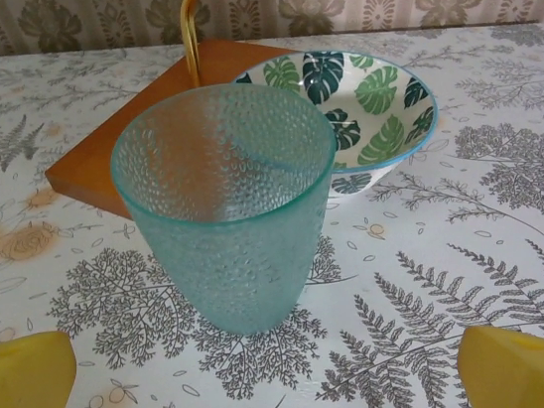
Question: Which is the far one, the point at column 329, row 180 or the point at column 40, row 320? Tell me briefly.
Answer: It would be the point at column 40, row 320.

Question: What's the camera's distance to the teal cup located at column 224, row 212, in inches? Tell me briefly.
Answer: Depth: 7.6 inches.

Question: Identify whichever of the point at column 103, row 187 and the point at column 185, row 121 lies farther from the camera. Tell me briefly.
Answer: The point at column 103, row 187, by depth.

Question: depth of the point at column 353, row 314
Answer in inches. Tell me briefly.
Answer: About 7.6 inches.

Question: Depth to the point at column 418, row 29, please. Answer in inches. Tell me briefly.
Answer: It's about 16.5 inches away.

